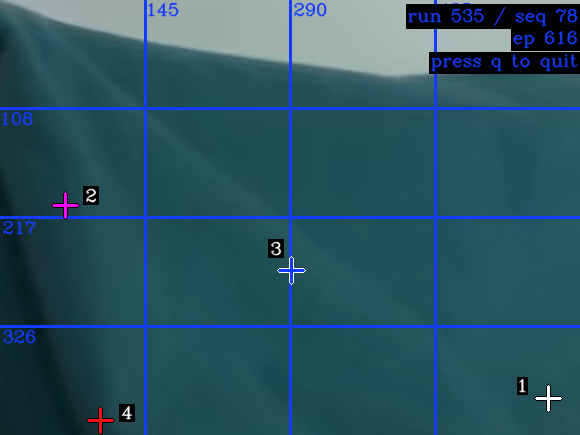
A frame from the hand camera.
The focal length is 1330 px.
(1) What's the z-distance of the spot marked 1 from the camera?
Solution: 35.8 cm
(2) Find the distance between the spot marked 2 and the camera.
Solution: 26.3 cm
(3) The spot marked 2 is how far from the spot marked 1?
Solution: 15.5 cm
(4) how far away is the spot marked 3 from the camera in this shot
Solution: 32.4 cm
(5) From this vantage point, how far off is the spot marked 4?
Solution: 23.8 cm
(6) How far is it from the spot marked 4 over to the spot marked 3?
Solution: 9.6 cm
